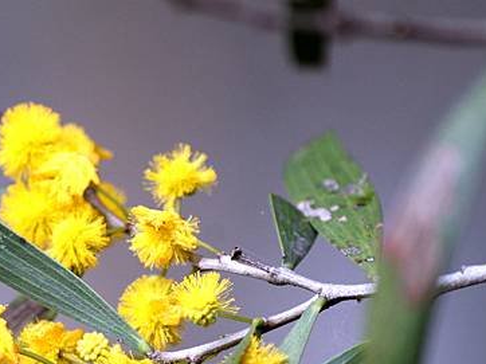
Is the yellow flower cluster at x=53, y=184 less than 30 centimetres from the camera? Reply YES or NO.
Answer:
YES
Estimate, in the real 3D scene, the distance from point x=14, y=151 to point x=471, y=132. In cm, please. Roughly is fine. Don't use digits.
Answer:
Six centimetres
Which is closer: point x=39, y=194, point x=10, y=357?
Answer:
Point x=10, y=357
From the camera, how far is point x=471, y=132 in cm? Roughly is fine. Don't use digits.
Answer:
Eleven centimetres
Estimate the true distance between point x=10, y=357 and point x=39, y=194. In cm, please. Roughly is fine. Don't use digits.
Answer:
Three centimetres
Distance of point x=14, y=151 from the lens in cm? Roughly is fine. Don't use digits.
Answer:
Sixteen centimetres
